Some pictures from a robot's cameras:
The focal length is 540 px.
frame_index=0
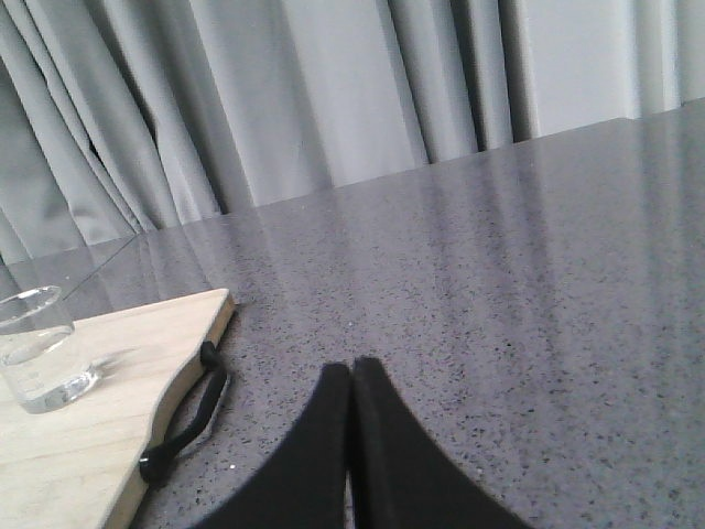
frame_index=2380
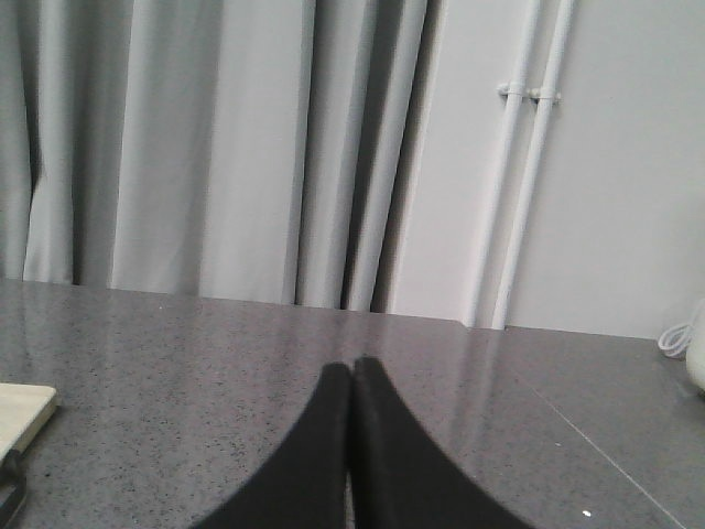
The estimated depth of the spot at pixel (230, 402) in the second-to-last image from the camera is 30.5 cm.
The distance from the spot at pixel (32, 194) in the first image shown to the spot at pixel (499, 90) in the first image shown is 64.6 cm.
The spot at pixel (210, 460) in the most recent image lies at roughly 38.7 cm from the camera.
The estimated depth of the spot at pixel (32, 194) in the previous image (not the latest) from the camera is 74.5 cm.
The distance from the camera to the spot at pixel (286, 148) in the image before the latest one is 73.2 cm.
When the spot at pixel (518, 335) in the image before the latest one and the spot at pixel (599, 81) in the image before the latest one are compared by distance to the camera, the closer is the spot at pixel (518, 335) in the image before the latest one.
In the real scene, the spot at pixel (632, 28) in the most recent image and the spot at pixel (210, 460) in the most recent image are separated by 79.5 cm, point to point.
